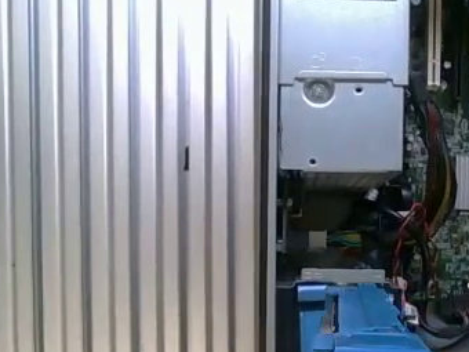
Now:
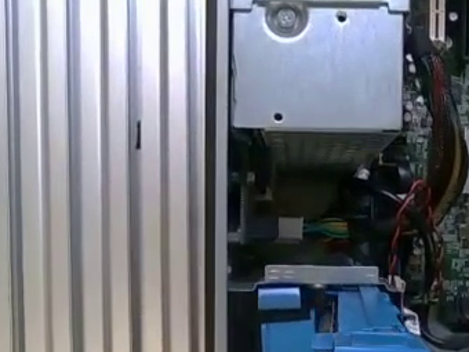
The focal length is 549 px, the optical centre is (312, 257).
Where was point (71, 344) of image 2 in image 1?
[130, 331]
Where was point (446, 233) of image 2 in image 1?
[441, 242]
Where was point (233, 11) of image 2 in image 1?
[281, 85]
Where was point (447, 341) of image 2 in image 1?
[442, 331]
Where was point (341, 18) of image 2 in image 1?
[358, 90]
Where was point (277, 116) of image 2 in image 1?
[312, 161]
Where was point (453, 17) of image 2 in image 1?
[447, 65]
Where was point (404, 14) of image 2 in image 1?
[404, 86]
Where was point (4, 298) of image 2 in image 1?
[77, 293]
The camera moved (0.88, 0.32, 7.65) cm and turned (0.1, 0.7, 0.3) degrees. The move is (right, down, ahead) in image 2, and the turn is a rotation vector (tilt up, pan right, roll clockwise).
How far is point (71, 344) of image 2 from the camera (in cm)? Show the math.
In image 1: (130, 331)
Lens distortion: small
Without the rotation = (130, 331) rotated by (-0.1, -0.7, -0.3) degrees = (123, 333)
Shift in x = 123 − 71 = 52 px
Pixels from centre = 123 − 312 = -189 px
Depth = (focal length × move right − pixels from centre × move ahead) ÷ shift = (549 × 0.88 − (-189) × 7.65) ÷ 52 = (483.12 − (-1445.85)) ÷ 52 = 1928.97 ÷ 52 = 37.1 cm
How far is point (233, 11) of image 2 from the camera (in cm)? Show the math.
In image 1: (281, 85)
Lens distortion: small
Without the rotation = (281, 85) rotated by (-0.1, -0.7, -0.3) degrees = (273, 86)
Shift in y = 86 − 11 = 75 px
Pixels from centre = 86 − 257 = -171 px
Depth = (focal length × move down − pixels from centre × move ahead) ÷ shift = (549 × 0.32 − (-171) × 7.65) ÷ 75 = (175.68 − (-1308.15)) ÷ 75 = 1483.83 ÷ 75 = 19.8 cm
